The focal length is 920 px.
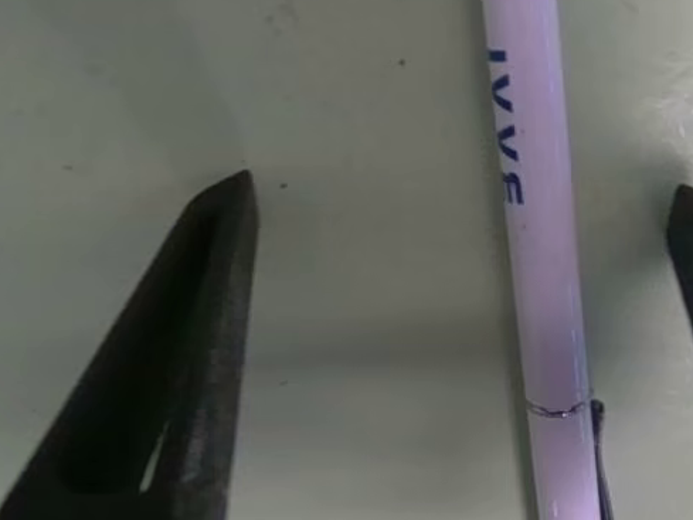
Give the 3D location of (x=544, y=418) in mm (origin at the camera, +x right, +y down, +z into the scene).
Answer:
(27, 21, 124)

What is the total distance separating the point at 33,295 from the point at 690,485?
98mm

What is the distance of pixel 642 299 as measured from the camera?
123 millimetres

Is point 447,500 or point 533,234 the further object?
point 447,500

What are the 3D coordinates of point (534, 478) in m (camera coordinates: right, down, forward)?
(0.028, 0.032, 0.134)

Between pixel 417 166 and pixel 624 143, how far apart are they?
0.087ft

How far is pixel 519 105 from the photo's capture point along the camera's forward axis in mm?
107

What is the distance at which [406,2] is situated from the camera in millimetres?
110

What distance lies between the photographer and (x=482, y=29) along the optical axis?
11.1cm

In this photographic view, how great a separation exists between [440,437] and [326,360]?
0.02 meters

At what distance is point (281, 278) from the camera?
12.4 cm

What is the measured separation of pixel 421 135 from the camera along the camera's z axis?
11.6cm

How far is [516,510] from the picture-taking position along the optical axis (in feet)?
0.45

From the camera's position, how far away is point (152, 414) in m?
0.08

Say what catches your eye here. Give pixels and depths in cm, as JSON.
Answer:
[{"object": "slim white pen", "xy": [537, 225], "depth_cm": 11.3}]

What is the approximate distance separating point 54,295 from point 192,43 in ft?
0.13

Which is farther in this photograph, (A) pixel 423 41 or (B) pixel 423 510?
(B) pixel 423 510
